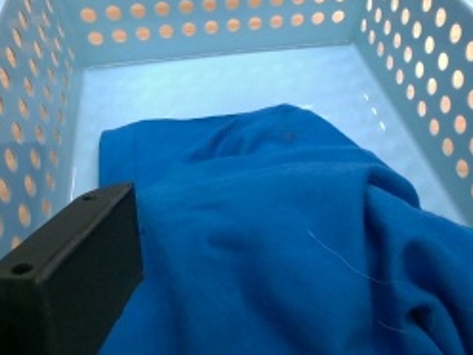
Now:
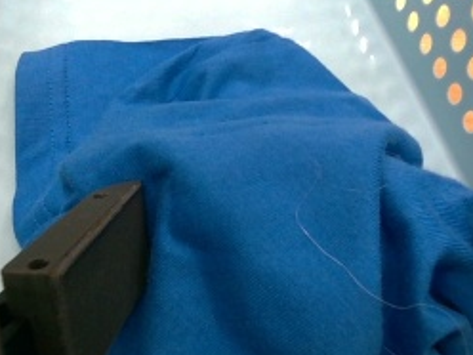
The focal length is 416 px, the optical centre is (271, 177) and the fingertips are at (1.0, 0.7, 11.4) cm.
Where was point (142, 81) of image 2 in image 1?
[194, 146]
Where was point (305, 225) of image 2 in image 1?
[312, 230]
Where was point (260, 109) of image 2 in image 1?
[282, 159]
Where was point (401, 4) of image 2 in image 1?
[400, 80]
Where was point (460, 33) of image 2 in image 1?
[445, 98]
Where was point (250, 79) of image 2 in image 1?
[278, 140]
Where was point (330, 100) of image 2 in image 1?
[339, 151]
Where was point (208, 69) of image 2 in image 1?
[245, 135]
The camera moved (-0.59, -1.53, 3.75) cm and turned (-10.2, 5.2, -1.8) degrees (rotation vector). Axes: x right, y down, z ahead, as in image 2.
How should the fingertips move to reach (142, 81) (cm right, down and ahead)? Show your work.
In image 1: (194, 146)
Lens distortion: small, but the point shifts too little to triangulate reliably
Depth by eye ≈ 16.2 cm
Right of the camera = (x − centre x) × depth / focal length = (142 − 271) × 16.2 / 416 = -5.0 cm
Down from the camera = (y − centre y) × depth / focal length = (81 − 177) × 16.2 / 416 = -3.7 cm
From the fingertips = (right, down, depth) − fingertips = (-5.0, -3.7, 16.2) − (1.0, 0.7, 11.4) = (-6.0, -4.4, 4.8) cm
Between the fingers? no
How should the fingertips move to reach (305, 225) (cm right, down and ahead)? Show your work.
In image 1: (312, 230)
Lens distortion: small
Corrected for the turn = (312, 230) rotated by (10.2, -5.2, 1.8) degrees = (273, 156)
Shift in y = 156 − 225 = -69 px
Pixels from centre = 156 − 177 = -21 px
Depth = (focal length × move down − pixels from centre × move ahead) / shift = (416 × (-1.53) − (-21) × 3.75) / (-69) = (-636.48 − (-78.75)) / (-69) = -557.73 / (-69) = 8.1 cm
Right of the camera = (x − centre x) × depth / focal length = (305 − 271) × 8.1 / 416 = 0.7 cm
Down from the camera = (y − centre y) × depth / focal length = (225 − 177) × 8.1 / 416 = 0.9 cm
From the fingertips = (right, down, depth) − fingertips = (0.7, 0.9, 8.1) − (1.0, 0.7, 11.4) = (-0.3, 0.2, -3.3) cm
Between the fingers? maybe
